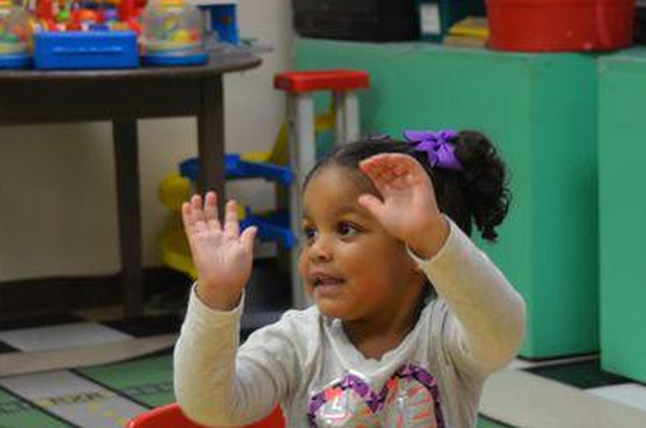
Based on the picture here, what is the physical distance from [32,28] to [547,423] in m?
1.45

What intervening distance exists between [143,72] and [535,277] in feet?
3.27

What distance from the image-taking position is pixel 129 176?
4.62 metres

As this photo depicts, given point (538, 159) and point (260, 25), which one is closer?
point (538, 159)

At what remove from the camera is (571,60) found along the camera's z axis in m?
3.84

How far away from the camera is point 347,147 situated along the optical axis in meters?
1.81

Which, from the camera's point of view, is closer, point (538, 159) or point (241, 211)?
point (538, 159)

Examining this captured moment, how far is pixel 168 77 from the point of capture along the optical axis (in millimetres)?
3913

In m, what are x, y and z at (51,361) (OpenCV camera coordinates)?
(-0.64, 0.35, 4.03)

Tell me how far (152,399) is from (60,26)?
36.0 inches

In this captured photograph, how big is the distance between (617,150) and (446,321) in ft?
6.49

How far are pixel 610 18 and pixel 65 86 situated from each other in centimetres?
125

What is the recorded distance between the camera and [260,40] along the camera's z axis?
493 centimetres

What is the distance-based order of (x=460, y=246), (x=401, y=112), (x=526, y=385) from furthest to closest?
(x=401, y=112) > (x=526, y=385) > (x=460, y=246)

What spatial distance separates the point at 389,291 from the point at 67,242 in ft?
10.2

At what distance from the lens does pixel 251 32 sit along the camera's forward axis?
492 cm

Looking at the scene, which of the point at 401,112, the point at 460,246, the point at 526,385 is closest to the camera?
the point at 460,246

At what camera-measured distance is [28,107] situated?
3.80 m

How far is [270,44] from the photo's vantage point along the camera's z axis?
4936 millimetres

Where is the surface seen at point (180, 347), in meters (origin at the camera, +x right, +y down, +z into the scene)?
(-0.13, 0.12, 1.56)

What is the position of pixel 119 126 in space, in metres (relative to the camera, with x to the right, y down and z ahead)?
(-0.54, -0.23, 4.59)

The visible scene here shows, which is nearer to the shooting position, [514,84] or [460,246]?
[460,246]

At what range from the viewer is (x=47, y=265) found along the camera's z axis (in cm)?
473
